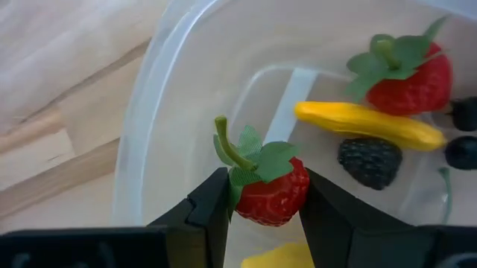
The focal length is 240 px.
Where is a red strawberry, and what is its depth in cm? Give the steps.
Position in the image: (272, 200)
Endpoints: (244, 217), (308, 178)
Size in the image = √((308 - 244)² + (217 - 178)²) = 75 px
Actual size ≈ 2.9 cm
Distance from the camera = focal length · actual size / size in the image = 240 · 2.9 / 75 = 9.3 cm
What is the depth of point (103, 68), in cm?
18.4
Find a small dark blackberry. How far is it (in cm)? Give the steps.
Position in the image: (370, 156)
Endpoints: (339, 149), (396, 170)
Size in the image = √((396 - 339)² + (170 - 149)²) = 61 px
Actual size ≈ 2.9 cm
Distance from the camera = focal length · actual size / size in the image = 240 · 2.9 / 61 = 11.4 cm
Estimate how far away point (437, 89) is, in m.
0.097
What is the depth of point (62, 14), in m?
0.188
